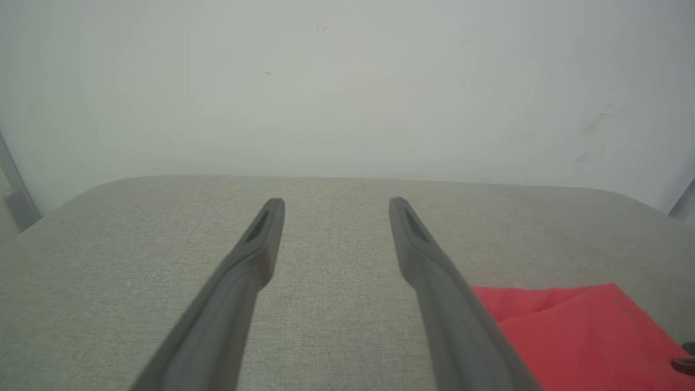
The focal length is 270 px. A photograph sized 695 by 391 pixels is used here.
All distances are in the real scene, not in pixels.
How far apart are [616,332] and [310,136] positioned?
56.8 cm

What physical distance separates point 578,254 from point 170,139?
0.766 meters

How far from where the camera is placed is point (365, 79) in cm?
57.0

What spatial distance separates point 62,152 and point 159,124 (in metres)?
0.253

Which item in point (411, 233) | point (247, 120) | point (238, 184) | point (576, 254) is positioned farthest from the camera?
point (247, 120)

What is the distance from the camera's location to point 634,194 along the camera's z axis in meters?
0.825

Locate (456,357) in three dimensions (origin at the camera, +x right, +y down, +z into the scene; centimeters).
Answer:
(2.3, 3.5, 5.4)

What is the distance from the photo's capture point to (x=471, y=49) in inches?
22.18

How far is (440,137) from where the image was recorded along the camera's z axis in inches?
25.64

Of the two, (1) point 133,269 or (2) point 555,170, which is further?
(2) point 555,170

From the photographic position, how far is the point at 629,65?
61.5cm

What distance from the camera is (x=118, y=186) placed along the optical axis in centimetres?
42.0

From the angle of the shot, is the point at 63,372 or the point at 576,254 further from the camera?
the point at 576,254

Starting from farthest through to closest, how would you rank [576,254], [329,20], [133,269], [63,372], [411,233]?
[329,20] > [576,254] > [133,269] > [63,372] > [411,233]

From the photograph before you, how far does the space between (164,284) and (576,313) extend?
0.391m

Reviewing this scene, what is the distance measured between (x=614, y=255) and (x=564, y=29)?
51.2cm

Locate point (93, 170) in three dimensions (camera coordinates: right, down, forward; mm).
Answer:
(-600, -41, 608)

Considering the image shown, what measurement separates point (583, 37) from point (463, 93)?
0.298m

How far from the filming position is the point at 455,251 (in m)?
0.315

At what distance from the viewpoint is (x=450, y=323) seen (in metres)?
0.059

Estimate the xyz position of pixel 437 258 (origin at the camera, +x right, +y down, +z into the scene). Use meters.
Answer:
(0.026, 0.020, 0.075)

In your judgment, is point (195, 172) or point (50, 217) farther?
point (195, 172)

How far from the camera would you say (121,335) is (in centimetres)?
20.1
